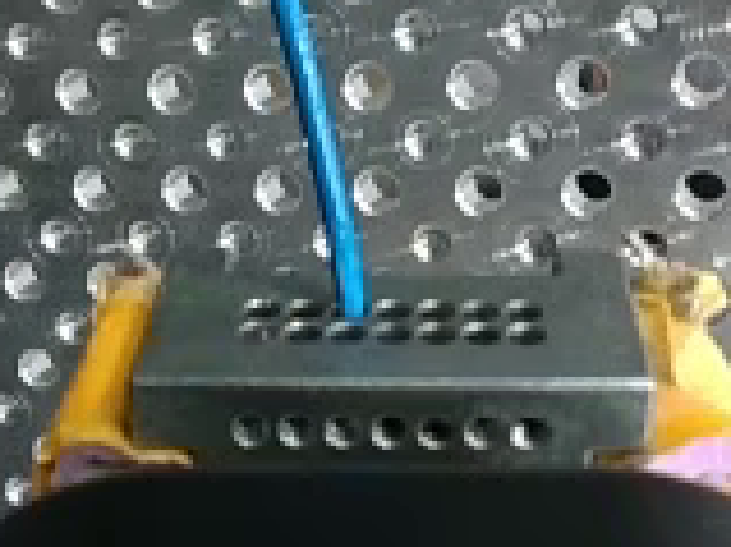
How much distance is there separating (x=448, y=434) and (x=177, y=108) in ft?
0.541

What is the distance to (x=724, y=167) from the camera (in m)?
0.238

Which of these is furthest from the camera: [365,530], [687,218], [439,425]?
[687,218]

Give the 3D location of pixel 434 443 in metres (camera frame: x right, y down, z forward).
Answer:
(0.006, 0.014, 0.115)

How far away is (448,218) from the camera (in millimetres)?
256

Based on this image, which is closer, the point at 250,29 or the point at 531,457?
the point at 531,457

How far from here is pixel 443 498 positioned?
0.086 meters

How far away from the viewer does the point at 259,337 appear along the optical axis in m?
0.119

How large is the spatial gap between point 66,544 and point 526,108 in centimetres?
17.4

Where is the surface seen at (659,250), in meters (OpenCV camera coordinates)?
(0.053, -0.004, 0.247)

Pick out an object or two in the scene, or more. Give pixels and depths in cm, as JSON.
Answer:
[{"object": "grey connector", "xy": [383, 388], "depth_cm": 11.2}]

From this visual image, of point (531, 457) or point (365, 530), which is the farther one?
point (531, 457)

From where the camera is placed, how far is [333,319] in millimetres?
120

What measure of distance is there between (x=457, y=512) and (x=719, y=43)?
0.164 meters

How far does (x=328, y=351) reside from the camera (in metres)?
0.117

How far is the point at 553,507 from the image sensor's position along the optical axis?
8.5cm

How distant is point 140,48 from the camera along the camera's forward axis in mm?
265

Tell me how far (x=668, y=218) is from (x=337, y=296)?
13.3 centimetres
